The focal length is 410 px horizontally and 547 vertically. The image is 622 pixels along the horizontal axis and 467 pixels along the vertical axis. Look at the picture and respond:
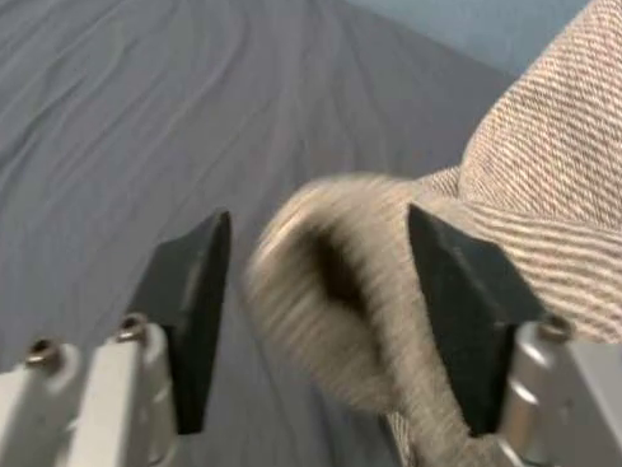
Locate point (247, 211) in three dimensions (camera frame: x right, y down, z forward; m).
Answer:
(-0.060, -0.016, 0.388)

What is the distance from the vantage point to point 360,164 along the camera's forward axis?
1.382ft

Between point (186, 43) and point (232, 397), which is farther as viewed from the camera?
point (186, 43)

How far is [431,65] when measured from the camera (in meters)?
0.532

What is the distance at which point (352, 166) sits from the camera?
0.419 metres

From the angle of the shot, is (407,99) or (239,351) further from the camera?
(407,99)

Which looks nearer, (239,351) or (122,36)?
(239,351)

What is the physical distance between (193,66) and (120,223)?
0.186m

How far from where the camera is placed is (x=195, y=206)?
0.392 meters

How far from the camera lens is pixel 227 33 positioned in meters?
0.535

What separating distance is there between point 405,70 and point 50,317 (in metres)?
0.435

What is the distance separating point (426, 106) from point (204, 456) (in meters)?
0.359

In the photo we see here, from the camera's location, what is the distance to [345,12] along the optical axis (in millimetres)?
588

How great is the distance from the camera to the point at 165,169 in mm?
415

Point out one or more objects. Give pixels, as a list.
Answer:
- beige garment [545,191]

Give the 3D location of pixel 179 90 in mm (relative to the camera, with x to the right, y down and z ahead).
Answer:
(-153, -124, 474)

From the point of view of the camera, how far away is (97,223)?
0.389 metres

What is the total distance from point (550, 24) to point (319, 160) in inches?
12.09
